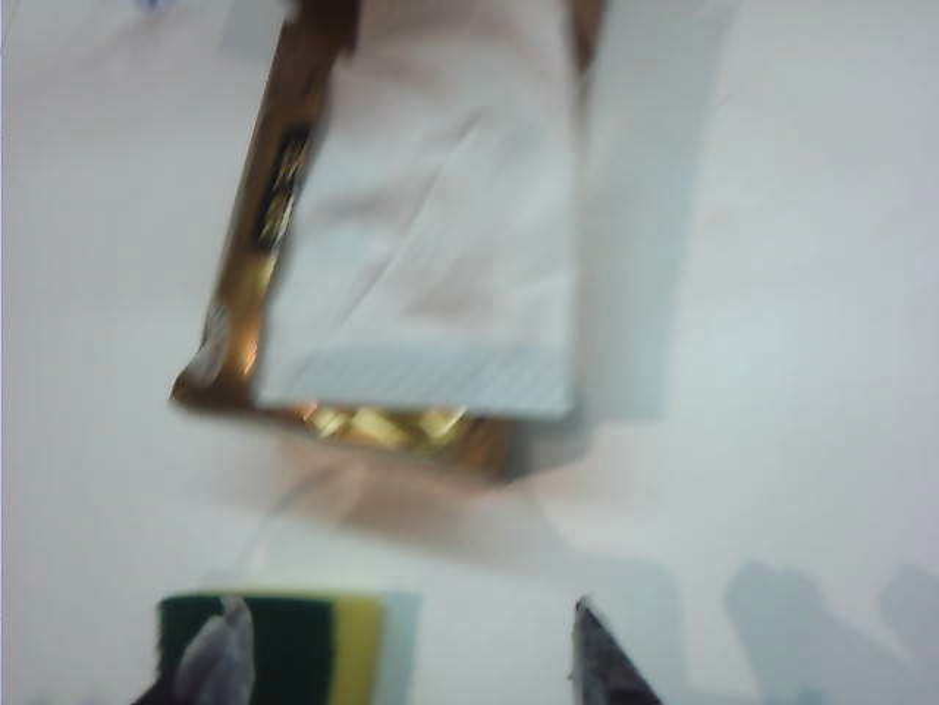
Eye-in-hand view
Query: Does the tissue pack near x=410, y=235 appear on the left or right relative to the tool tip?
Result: Left, as far as I can tell.
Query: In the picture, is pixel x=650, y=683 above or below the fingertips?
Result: Pixel x=650, y=683 appears below the fingertips in the picture.
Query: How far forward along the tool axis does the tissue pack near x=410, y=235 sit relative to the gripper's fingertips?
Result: The tissue pack near x=410, y=235: 10.5 centimeters.
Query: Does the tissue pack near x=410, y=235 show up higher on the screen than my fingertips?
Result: Yes.
